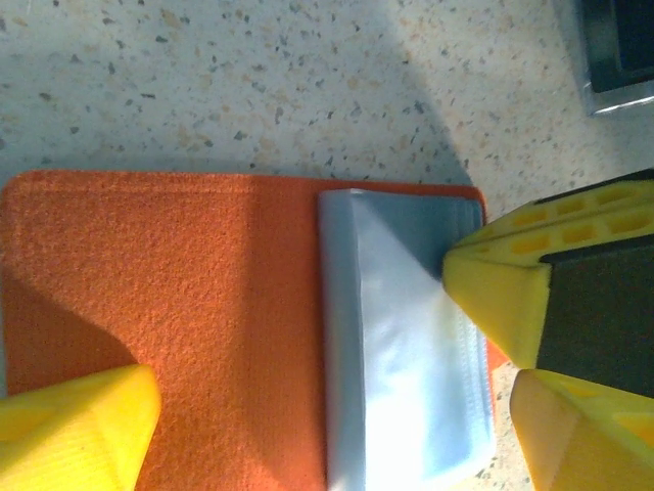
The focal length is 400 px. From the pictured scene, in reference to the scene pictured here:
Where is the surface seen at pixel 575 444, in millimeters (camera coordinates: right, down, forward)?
(45, 36, 72)

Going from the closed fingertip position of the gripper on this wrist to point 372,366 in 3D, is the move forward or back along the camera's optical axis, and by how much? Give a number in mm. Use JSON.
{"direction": "forward", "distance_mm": 23}

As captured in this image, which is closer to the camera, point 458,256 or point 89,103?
point 89,103

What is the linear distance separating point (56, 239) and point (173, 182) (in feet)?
0.092

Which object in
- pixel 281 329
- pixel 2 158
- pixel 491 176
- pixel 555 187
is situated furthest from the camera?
pixel 555 187

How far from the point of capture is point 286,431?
0.370ft

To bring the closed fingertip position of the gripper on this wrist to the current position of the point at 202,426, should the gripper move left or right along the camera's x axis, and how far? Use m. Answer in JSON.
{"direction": "left", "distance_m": 0.033}

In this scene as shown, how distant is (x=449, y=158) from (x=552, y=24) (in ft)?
0.317

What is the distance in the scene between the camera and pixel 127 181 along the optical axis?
0.093 metres

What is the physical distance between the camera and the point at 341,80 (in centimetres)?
12.5

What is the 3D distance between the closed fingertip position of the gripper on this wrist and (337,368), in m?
0.024

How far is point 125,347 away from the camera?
0.093m

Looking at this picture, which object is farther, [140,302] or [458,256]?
[458,256]

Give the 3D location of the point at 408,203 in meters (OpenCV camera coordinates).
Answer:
(0.026, -0.013, 0.128)

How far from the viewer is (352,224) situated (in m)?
0.115

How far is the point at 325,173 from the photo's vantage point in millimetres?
122

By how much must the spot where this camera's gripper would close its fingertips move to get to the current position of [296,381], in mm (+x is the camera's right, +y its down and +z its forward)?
(-10, 5, 22)

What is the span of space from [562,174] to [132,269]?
0.602 feet

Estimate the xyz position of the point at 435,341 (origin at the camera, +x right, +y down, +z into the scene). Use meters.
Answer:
(0.035, 0.031, 0.129)

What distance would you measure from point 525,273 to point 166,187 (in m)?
0.093

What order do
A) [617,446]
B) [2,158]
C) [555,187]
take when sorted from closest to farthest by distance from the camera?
[617,446] < [2,158] < [555,187]

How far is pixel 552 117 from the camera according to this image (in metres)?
0.180

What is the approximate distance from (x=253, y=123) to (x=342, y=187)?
33 mm

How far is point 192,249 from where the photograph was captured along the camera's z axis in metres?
0.100

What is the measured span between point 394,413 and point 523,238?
2.53 inches

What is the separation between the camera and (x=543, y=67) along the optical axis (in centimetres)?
17.7

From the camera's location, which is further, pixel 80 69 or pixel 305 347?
pixel 305 347
